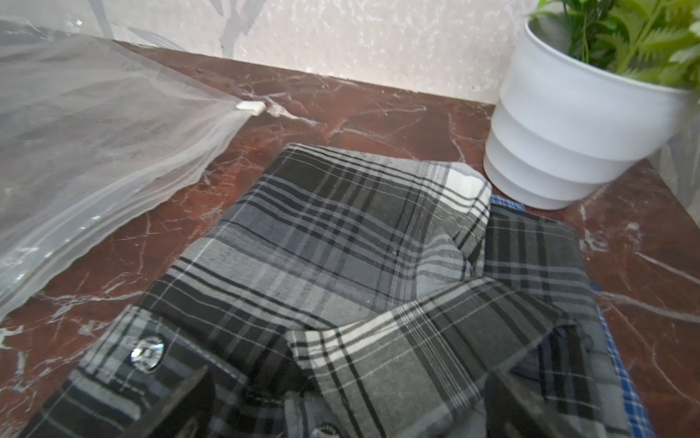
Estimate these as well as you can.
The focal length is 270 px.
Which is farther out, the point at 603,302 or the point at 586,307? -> The point at 603,302 lies farther out.
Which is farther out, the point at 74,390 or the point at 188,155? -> The point at 188,155 lies farther out.
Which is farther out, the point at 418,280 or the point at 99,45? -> The point at 99,45 lies farther out.
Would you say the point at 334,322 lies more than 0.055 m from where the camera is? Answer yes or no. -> Yes.
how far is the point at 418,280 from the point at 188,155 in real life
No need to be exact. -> 0.24 m or so.
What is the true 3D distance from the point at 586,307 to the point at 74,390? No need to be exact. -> I get 0.24 m.
